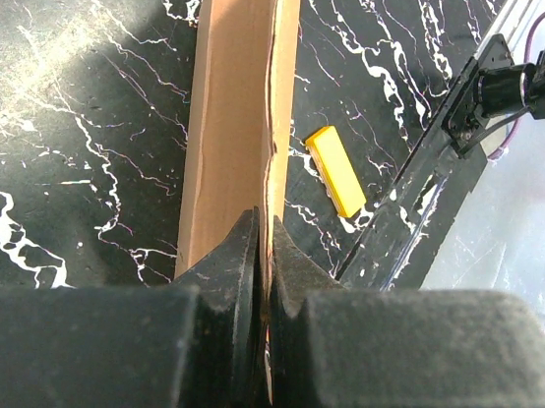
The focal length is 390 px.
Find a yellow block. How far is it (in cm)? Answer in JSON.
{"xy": [325, 145], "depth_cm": 35.6}
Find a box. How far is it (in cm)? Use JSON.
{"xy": [241, 102], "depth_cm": 20.1}
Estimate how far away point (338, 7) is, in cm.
38.1
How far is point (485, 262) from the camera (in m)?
0.56
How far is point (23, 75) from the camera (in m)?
0.23
